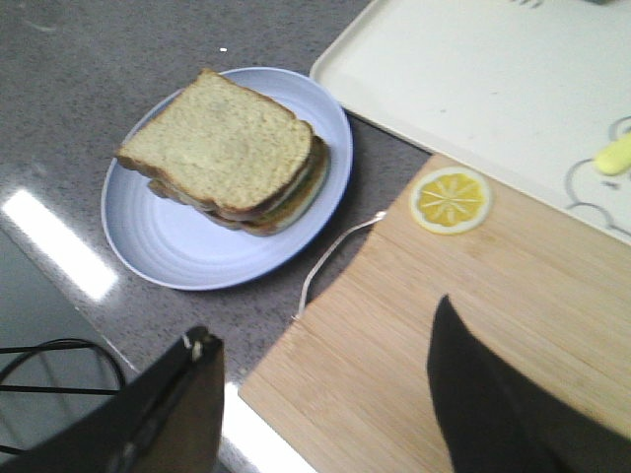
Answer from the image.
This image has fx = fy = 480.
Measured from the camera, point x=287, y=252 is 14.7 inches away.
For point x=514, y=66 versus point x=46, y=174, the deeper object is point x=46, y=174.
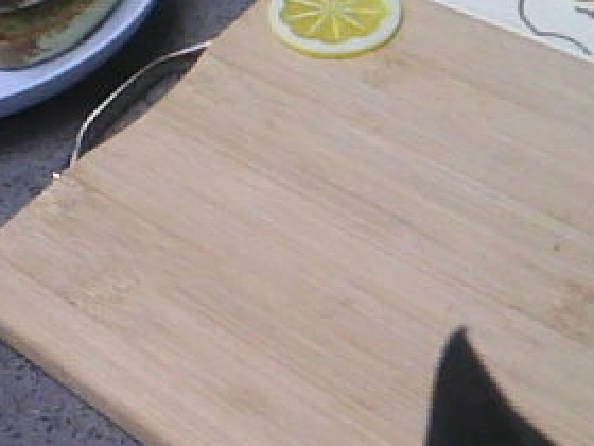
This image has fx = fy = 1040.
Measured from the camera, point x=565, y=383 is 13.8 inches away.
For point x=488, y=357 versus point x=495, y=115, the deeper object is point x=495, y=115.
